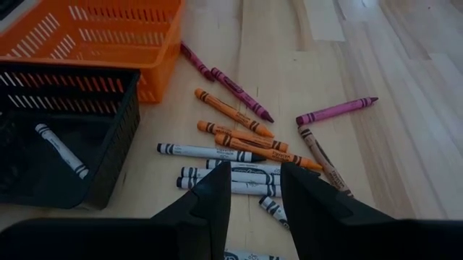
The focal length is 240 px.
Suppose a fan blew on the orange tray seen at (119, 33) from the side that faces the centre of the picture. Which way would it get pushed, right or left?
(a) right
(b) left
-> (b) left
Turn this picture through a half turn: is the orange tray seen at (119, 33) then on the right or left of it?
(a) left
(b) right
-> (b) right
